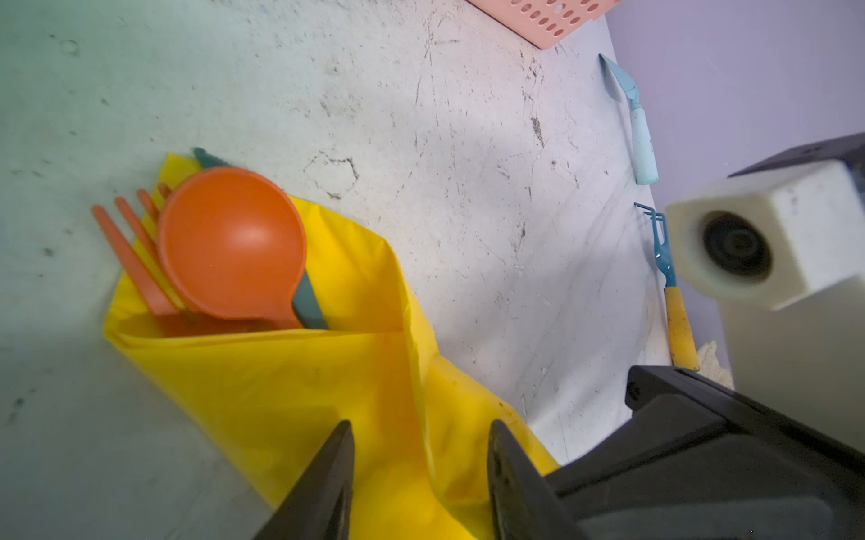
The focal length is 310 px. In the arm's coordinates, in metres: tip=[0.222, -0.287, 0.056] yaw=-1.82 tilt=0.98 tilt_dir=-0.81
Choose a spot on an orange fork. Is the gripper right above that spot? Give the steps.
Orange fork: at (145, 282)
Going straight down, the gripper lands at: (417, 440)
Error right in the image ≈ -0.075 m
Error up in the image ≈ 0.043 m
Image right, in the arm's axes = (cos(yaw), sin(yaw)) = (cos(-1.82), sin(-1.82)) = (-0.247, -0.969)
Image up, in the arm's axes = (-sin(yaw), cos(yaw)) = (0.969, -0.247)
Move = error right × image right + error up × image up = -0.075 × (-0.247, -0.969) + 0.043 × (0.969, -0.247) = (0.060, 0.062) m
New position = tip + move = (0.222, -0.287) + (0.060, 0.062) = (0.282, -0.225) m
Distance to move = √(0.060² + 0.062²) = 0.086 m
Lined up (within 0.02 m)? 0.086 ≥ 0.02, so no
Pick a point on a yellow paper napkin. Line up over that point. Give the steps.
Yellow paper napkin: at (280, 374)
Going straight down, the gripper lands at: (417, 440)
Error right in the image ≈ -0.038 m
Error up in the image ≈ 0.019 m
Image right, in the arm's axes = (cos(yaw), sin(yaw)) = (cos(-1.82), sin(-1.82)) = (-0.247, -0.969)
Image up, in the arm's axes = (-sin(yaw), cos(yaw)) = (0.969, -0.247)
Move = error right × image right + error up × image up = -0.038 × (-0.247, -0.969) + 0.019 × (0.969, -0.247) = (0.028, 0.032) m
New position = tip + move = (0.222, -0.287) + (0.028, 0.032) = (0.250, -0.255) m
Distance to move = √(0.028² + 0.032²) = 0.043 m
Already lined up (within 0.02 m)? 0.043 ≥ 0.02, so no
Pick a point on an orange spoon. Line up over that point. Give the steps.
Orange spoon: at (231, 243)
Going straight down, the gripper lands at: (417, 440)
Error right in the image ≈ -0.057 m
Error up in the image ≈ 0.055 m
Image right, in the arm's axes = (cos(yaw), sin(yaw)) = (cos(-1.82), sin(-1.82)) = (-0.247, -0.969)
Image up, in the arm's axes = (-sin(yaw), cos(yaw)) = (0.969, -0.247)
Move = error right × image right + error up × image up = -0.057 × (-0.247, -0.969) + 0.055 × (0.969, -0.247) = (0.067, 0.042) m
New position = tip + move = (0.222, -0.287) + (0.067, 0.042) = (0.289, -0.245) m
Distance to move = √(0.067² + 0.042²) = 0.079 m
Already lined up (within 0.02 m)? 0.079 ≥ 0.02, so no
